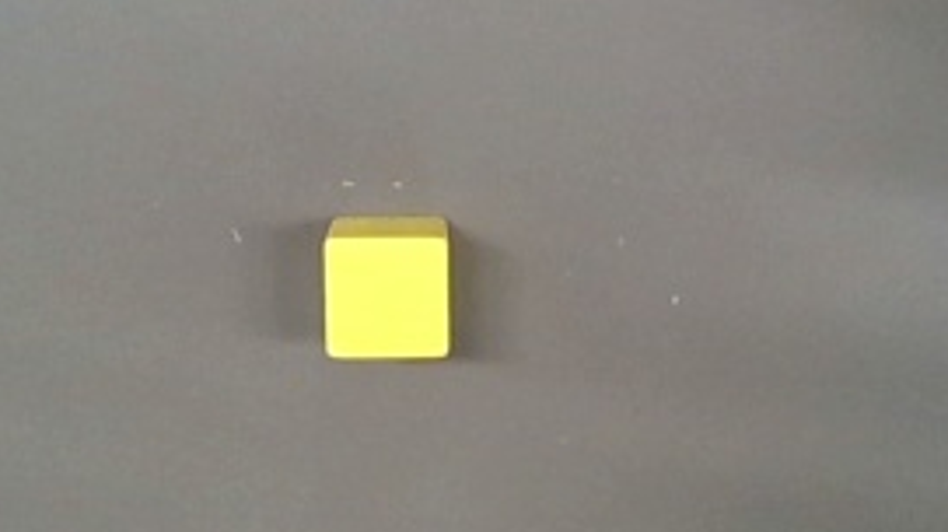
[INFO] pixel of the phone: not visible
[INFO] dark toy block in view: no
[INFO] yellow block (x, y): (383, 292)
